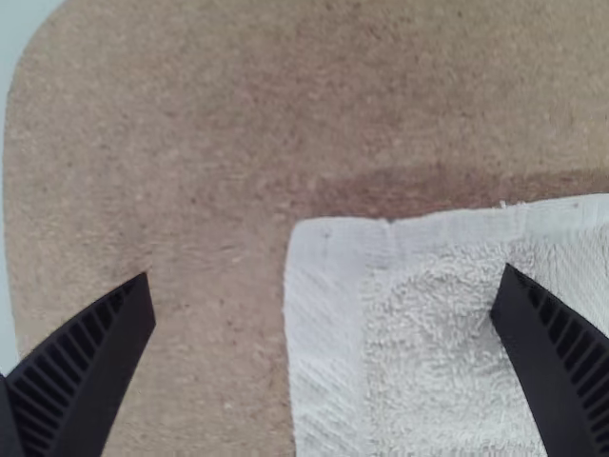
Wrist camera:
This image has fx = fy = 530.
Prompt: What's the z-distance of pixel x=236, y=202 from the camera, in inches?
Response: 4.9

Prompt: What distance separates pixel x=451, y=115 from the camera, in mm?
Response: 124

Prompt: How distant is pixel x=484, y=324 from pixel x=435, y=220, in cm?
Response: 2.9

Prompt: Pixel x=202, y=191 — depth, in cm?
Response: 12.5

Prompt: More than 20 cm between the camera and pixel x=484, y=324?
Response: no

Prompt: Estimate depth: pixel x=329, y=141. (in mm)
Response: 124

